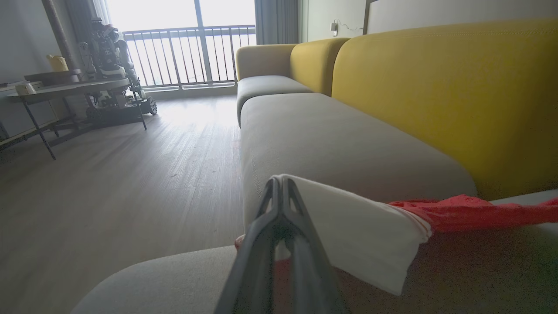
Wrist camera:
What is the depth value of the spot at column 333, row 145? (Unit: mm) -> 607 mm
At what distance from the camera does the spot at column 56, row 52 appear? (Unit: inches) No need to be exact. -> 81 in
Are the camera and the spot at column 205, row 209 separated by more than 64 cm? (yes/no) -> Yes
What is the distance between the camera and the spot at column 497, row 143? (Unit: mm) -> 464 mm
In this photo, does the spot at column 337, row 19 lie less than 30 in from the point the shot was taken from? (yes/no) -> No
